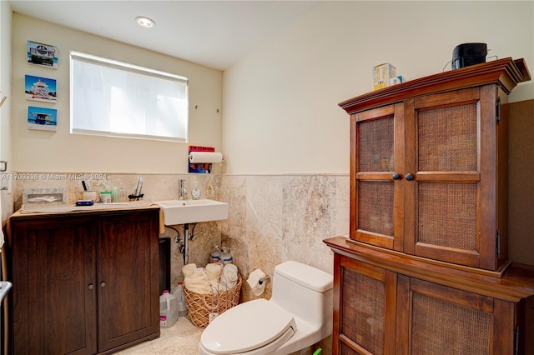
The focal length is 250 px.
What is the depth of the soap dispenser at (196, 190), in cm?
277.0
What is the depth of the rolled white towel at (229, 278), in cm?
238.9
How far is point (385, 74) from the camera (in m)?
1.246
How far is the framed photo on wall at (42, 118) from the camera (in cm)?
209.8
